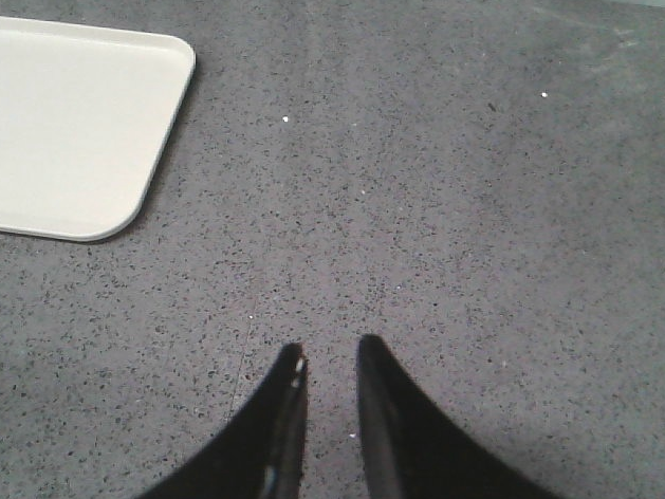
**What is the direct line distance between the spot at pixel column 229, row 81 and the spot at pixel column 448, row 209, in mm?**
222 mm.

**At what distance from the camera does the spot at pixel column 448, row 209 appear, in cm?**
39.2 cm.

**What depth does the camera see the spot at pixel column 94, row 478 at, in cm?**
28.3 cm.

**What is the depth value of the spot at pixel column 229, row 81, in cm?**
45.5 cm.

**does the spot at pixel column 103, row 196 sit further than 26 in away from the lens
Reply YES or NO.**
NO.

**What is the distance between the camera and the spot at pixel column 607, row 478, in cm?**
29.7 cm.

